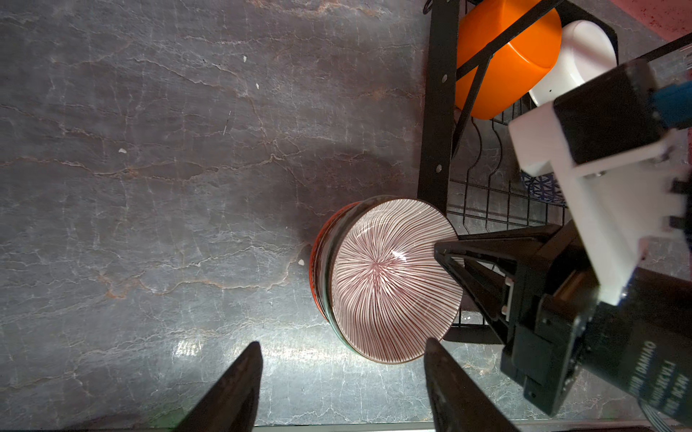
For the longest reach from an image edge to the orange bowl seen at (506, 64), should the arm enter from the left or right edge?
Left.
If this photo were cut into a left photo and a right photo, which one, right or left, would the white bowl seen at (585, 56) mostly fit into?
Right.
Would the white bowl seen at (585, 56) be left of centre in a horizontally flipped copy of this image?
Yes.
